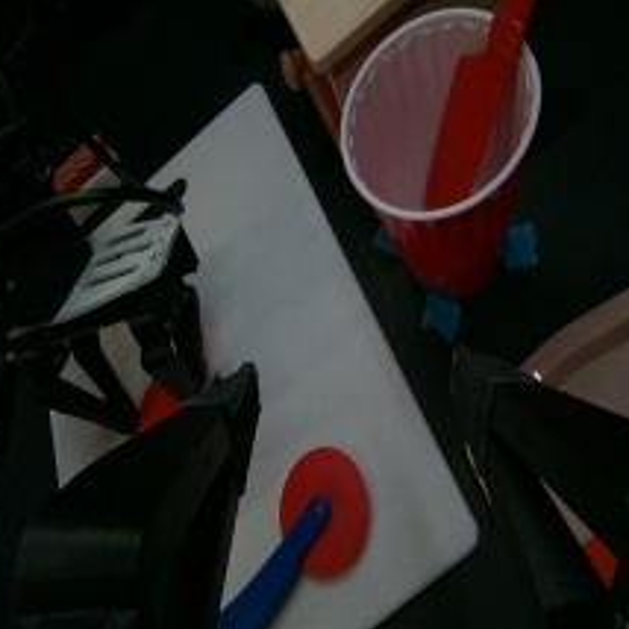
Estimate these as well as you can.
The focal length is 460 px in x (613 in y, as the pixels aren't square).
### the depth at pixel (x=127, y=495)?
Approx. 8.0cm

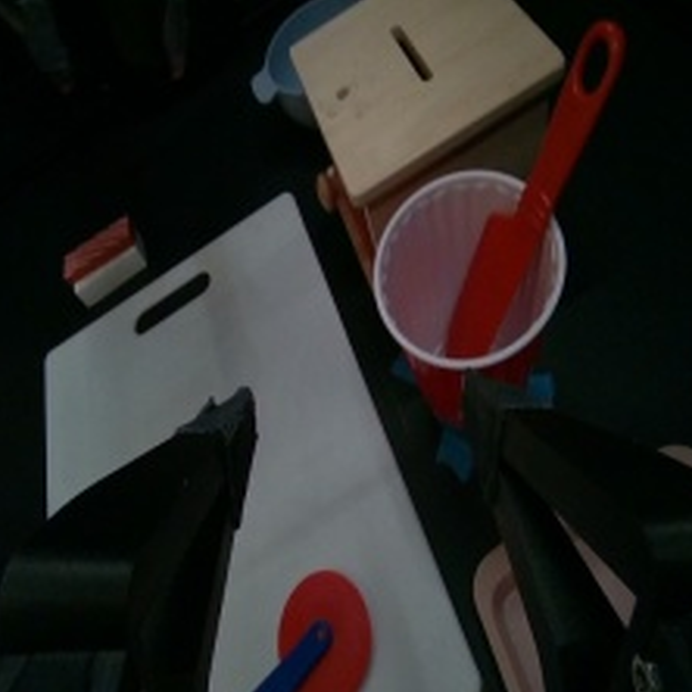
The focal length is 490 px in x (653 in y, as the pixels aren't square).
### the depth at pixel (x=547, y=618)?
Approx. 10.5cm

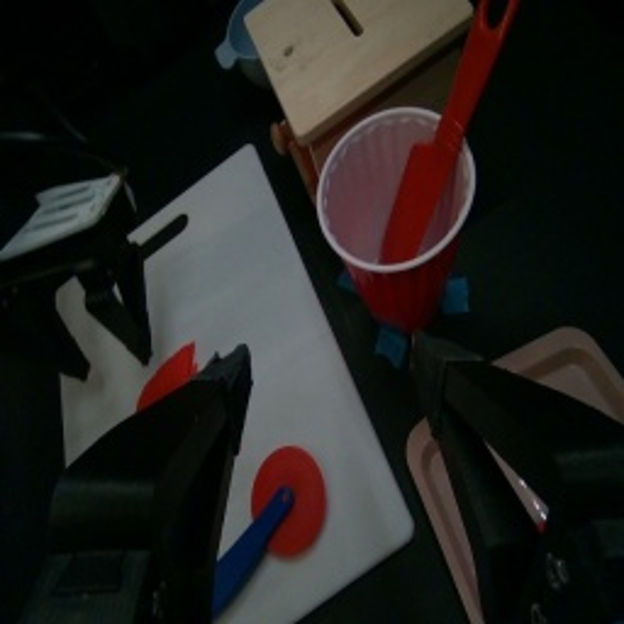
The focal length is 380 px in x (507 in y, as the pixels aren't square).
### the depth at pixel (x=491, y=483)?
Approx. 11.0cm

